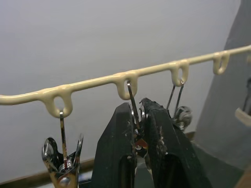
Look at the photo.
The depth of the clip at (135, 118) is 9.2 cm.
Of point (102, 159) and point (138, 131), the one nearer the lens is point (102, 159).
As the crow flies, point (102, 159) to the clip at (135, 118) is 3.6 cm.
Measured from the camera, point (164, 147) is 6.1 cm away.
Between point (46, 98) and point (169, 125), the one closer to the camera is point (169, 125).
The depth of point (152, 130) is 7.4 cm.
Point (103, 155) appears at a camera distance of 6.1 cm.
